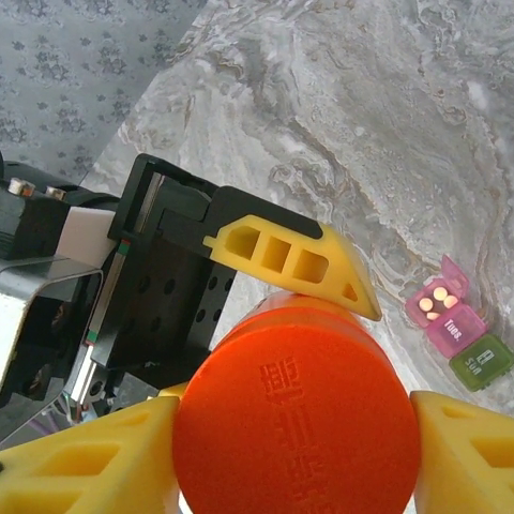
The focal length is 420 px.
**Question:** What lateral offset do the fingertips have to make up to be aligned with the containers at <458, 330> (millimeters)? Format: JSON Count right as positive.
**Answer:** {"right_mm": 130}

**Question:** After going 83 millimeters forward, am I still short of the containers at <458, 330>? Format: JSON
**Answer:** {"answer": true}

